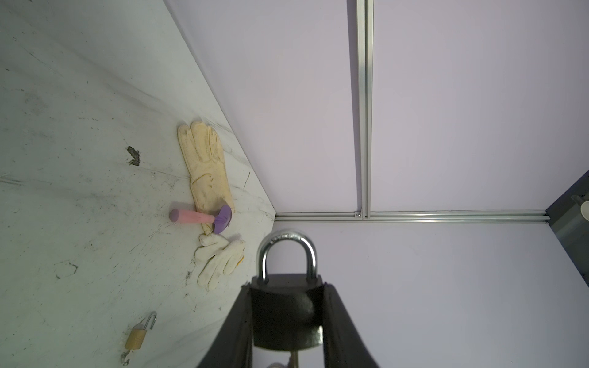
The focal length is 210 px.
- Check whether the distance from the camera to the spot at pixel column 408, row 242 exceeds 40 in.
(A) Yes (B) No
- B
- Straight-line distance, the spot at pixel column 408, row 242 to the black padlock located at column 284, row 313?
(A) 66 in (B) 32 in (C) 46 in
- B
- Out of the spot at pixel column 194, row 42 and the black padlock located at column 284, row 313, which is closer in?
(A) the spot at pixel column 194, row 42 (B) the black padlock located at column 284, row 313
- B
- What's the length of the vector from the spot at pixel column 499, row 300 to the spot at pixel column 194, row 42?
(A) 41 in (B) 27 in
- A
